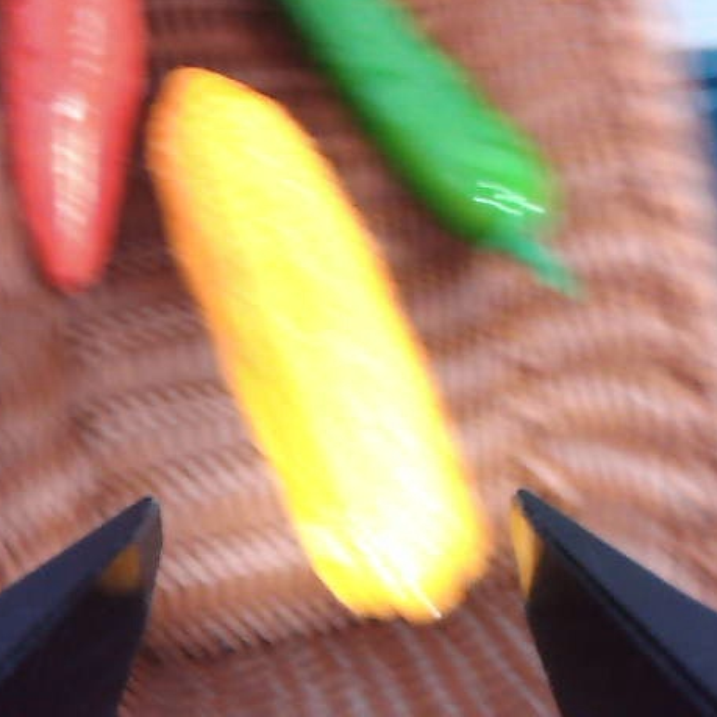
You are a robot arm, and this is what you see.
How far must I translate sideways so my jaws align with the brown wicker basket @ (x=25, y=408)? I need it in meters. 0.079 m left
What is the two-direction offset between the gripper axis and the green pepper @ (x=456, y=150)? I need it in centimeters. 3.2 cm right / 5.2 cm up
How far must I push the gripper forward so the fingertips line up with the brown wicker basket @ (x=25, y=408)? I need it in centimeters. approx. 5.5 cm
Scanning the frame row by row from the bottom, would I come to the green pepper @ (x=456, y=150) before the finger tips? no
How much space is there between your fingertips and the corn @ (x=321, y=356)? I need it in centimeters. approx. 5.1 cm
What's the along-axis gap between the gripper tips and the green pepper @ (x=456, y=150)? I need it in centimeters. approx. 9.9 cm
